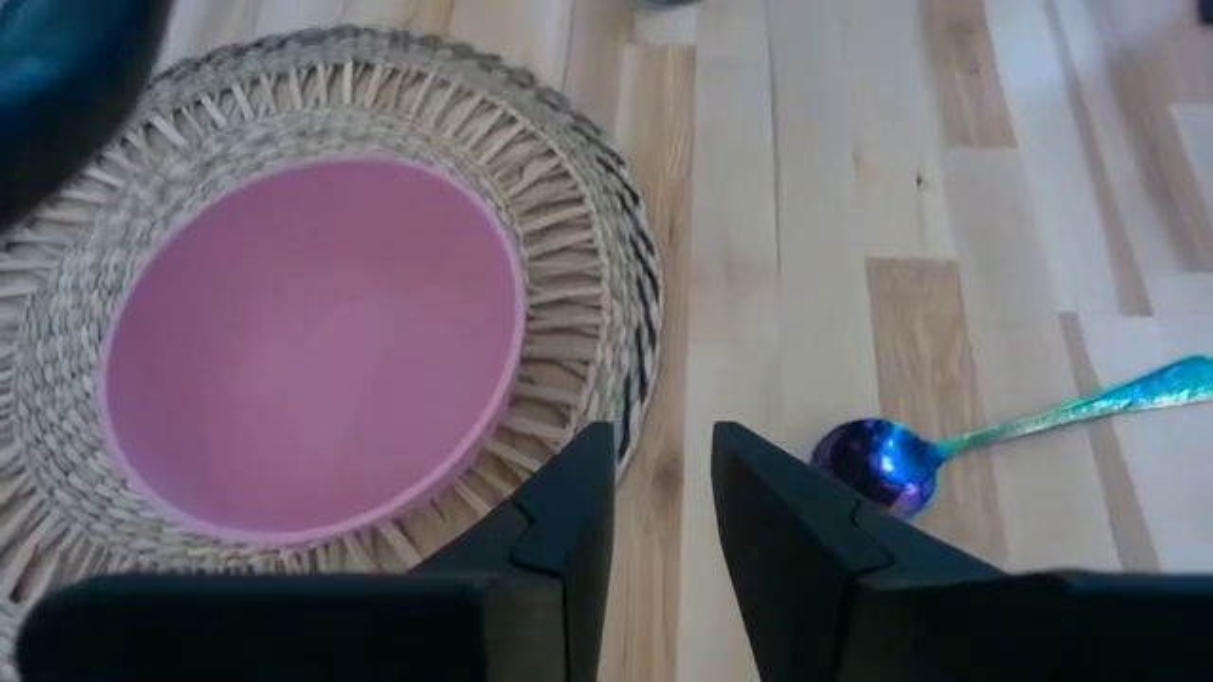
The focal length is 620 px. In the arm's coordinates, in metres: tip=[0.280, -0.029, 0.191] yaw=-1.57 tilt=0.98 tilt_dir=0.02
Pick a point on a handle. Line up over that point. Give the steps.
Handle: at (1177, 387)
Going straight down, the gripper lands at: (651, 638)
Gap right in the picture: about 0.240 m
Gap up in the picture: about 0.098 m
Picture right, in the arm's axes = (cos(yaw), sin(yaw)) = (cos(-1.57), sin(-1.57)) = (0.001, -1.000)
Picture up, in the arm's axes = (-sin(yaw), cos(yaw)) = (1.000, 0.001)
Move = gap right * picture right + gap up * picture up = 0.240 * (0.001, -1.000) + 0.098 * (1.000, 0.001) = (0.098, -0.240) m
Goal = tip + move = (0.280, -0.029) + (0.098, -0.240) = (0.378, -0.269) m
Length of the move = sqrt(0.098^2 + (-0.240)^2) = 0.259 m
Lined up to begin with (within 0.02 m)? 0.259 >= 0.02, so no
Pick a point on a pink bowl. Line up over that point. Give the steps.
Pink bowl: at (313, 341)
Going straight down, the gripper lands at: (651, 638)
Gap right in the picture: about -0.149 m
Gap up in the picture: about 0.116 m
Picture right, in the arm's axes = (cos(yaw), sin(yaw)) = (cos(-1.57), sin(-1.57)) = (0.001, -1.000)
Picture up, in the arm's axes = (-sin(yaw), cos(yaw)) = (1.000, 0.001)
Move = gap right * picture right + gap up * picture up = -0.149 * (0.001, -1.000) + 0.116 * (1.000, 0.001) = (0.116, 0.149) m
Goal = tip + move = (0.280, -0.029) + (0.116, 0.149) = (0.396, 0.120) m
Length of the move = sqrt(0.116^2 + 0.149^2) = 0.189 m
Lined up to begin with (within 0.02 m)? 0.189 >= 0.02, so no
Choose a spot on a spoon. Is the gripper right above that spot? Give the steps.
Spoon: at (874, 453)
Going straight down, the gripper lands at: (651, 638)
Gap right in the picture: about 0.092 m
Gap up in the picture: about 0.062 m
Picture right, in the arm's axes = (cos(yaw), sin(yaw)) = (cos(-1.57), sin(-1.57)) = (0.001, -1.000)
Picture up, in the arm's axes = (-sin(yaw), cos(yaw)) = (1.000, 0.001)
Move = gap right * picture right + gap up * picture up = 0.092 * (0.001, -1.000) + 0.062 * (1.000, 0.001) = (0.062, -0.092) m
Goal = tip + move = (0.280, -0.029) + (0.062, -0.092) = (0.342, -0.121) m
Length of the move = sqrt(0.062^2 + (-0.092)^2) = 0.111 m
Lined up (within 0.02 m)? 0.111 >= 0.02, so no
